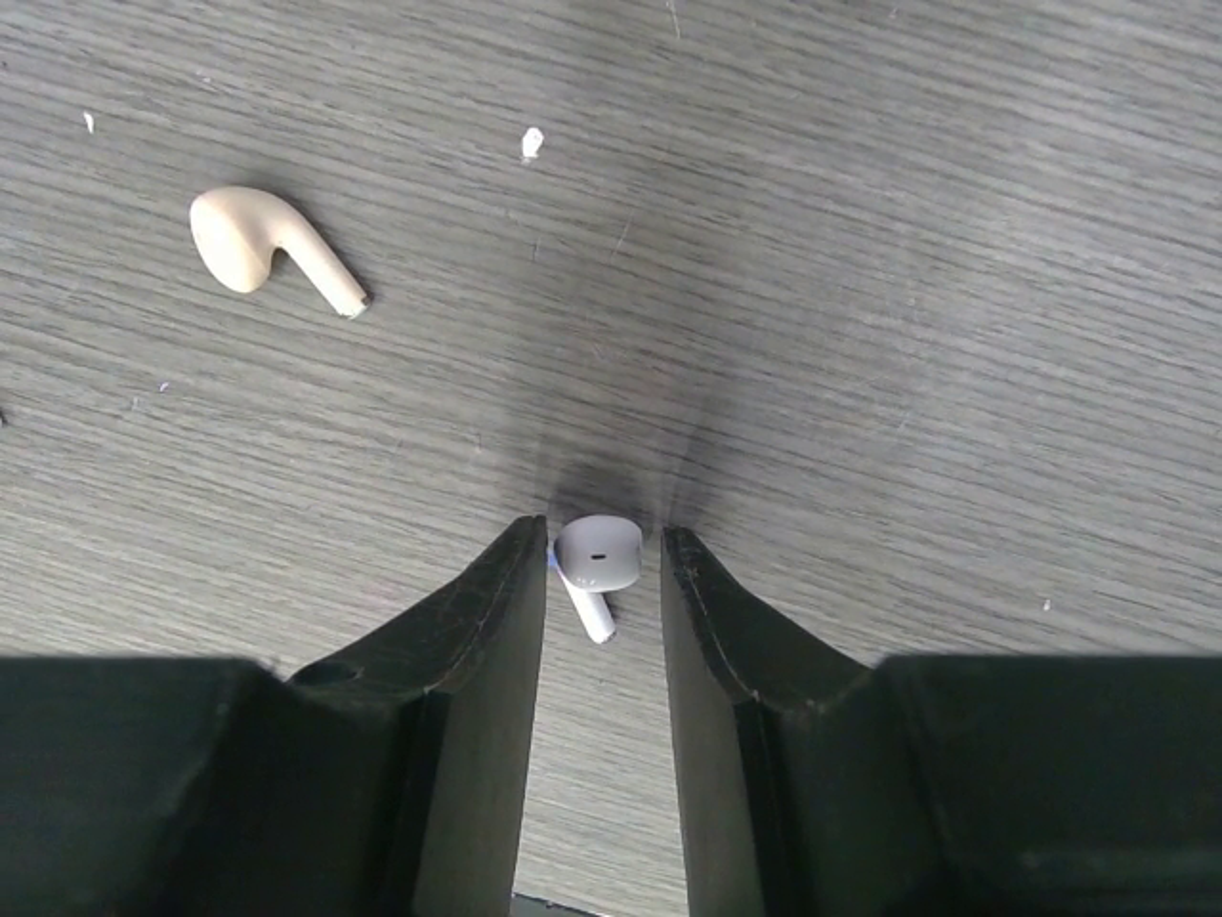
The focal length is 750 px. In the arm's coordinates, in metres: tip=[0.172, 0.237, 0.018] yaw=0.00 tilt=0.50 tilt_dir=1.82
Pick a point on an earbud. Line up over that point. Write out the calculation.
Earbud: pixel (596, 549)
Spot straight below the gripper: (599, 547)
Error right in the image ≈ 0.000 m
Error up in the image ≈ 0.000 m
Image right, in the arm's axes = (cos(yaw), sin(yaw)) = (cos(0.00), sin(0.00)) = (1.000, 0.000)
Image up, in the arm's axes = (-sin(yaw), cos(yaw)) = (0.000, 1.000)
Move = error right · image right + error up · image up = 0.000 · (1.000, 0.000) + 0.000 · (0.000, 1.000) = (0.000, 0.000) m
Target = tip + move = (0.172, 0.237) + (0.000, 0.000) = (0.172, 0.237) m
Length of the move = √(0.000² + 0.000²) = 0.000 m
Already lined up (within 0.02 m)? 0.000 < 0.02, so yes
